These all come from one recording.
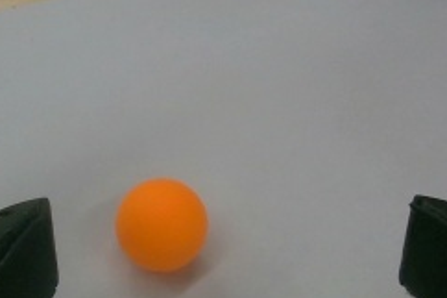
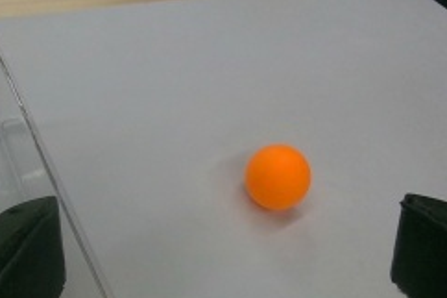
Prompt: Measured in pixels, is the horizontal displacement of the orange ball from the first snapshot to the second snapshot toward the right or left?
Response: right

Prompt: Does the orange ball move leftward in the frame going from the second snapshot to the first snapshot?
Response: yes

